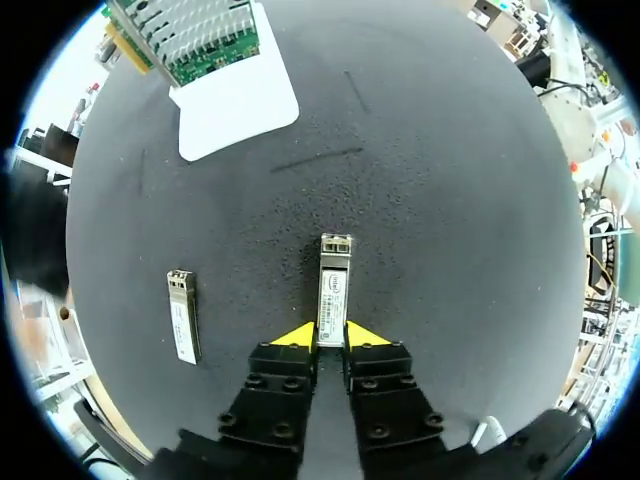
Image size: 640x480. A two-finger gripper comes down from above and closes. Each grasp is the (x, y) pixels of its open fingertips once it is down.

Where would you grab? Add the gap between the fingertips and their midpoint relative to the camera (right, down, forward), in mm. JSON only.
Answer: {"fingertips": [[165, 311], [209, 322]], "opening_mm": 36, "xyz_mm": [-87, 44, 100]}

